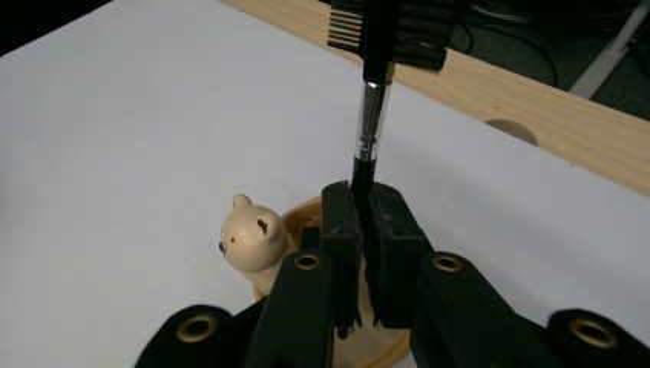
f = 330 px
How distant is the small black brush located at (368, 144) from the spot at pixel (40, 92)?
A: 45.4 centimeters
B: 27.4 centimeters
A
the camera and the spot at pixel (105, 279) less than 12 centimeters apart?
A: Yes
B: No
B
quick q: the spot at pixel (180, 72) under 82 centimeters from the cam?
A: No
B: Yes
B
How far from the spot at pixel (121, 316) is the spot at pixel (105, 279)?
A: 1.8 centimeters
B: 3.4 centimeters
B
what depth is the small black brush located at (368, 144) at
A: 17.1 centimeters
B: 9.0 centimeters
B
